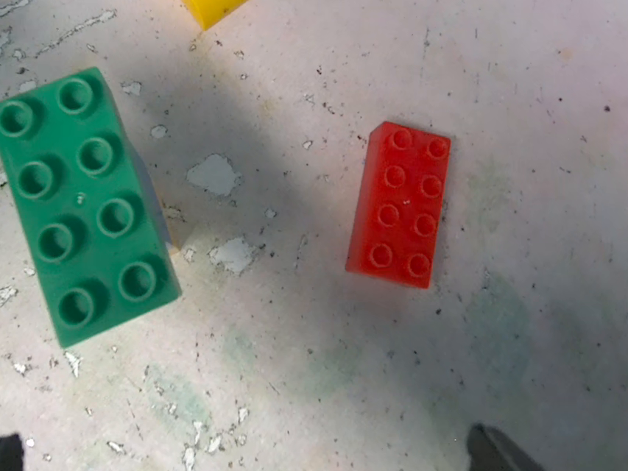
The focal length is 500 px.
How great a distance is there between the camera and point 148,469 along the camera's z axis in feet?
0.699

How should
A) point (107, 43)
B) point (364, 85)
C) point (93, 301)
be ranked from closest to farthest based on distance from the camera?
1. point (93, 301)
2. point (107, 43)
3. point (364, 85)

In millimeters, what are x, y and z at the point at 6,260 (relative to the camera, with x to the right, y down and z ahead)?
(-135, 11, 203)

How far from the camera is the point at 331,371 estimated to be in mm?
233

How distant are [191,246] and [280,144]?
0.200ft

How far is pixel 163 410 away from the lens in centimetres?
21.6

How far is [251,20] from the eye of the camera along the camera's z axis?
0.773ft

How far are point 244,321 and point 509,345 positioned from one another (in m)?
0.121

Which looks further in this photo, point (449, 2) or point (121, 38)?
point (449, 2)

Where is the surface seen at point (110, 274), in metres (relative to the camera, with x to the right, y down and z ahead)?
(-0.052, 0.009, 0.123)

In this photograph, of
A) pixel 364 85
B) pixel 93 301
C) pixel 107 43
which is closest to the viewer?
pixel 93 301

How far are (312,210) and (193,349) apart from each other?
0.259 feet

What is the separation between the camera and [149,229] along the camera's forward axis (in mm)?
125

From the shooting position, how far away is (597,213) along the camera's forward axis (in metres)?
0.268

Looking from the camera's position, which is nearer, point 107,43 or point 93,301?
point 93,301

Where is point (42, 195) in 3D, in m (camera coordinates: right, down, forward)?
(-0.068, -0.009, 0.116)

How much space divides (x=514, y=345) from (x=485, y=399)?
0.027m

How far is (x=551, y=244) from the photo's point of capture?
261 mm

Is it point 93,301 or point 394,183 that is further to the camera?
point 394,183

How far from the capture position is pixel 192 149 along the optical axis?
0.225 metres

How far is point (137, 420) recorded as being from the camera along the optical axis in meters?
0.213

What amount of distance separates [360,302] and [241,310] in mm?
54

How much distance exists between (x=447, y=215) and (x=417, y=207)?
0.096 ft
